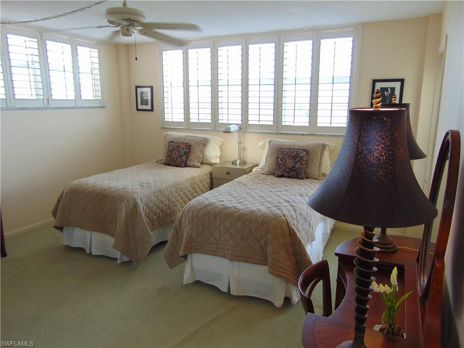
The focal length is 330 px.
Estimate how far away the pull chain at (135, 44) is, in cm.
253.4
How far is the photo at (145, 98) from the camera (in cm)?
533.0
